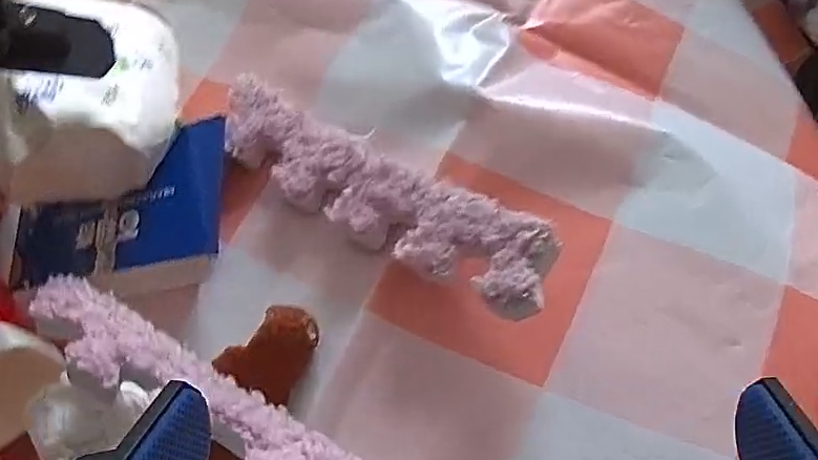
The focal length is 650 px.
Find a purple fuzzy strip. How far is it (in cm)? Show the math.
Pixel: (328, 170)
Edge pixels: (363, 244), (402, 164)
Size in the image = √((402 − 363)² + (244 − 164)²) = 89 px
Real size ≈ 2.6 cm
Depth = focal length × real size / size in the image = 650 × 2.6 / 89 = 19.0 cm
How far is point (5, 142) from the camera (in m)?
0.157
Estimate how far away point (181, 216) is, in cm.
18.9
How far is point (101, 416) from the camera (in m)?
0.148
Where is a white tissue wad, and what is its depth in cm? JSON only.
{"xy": [59, 137], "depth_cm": 16.3}
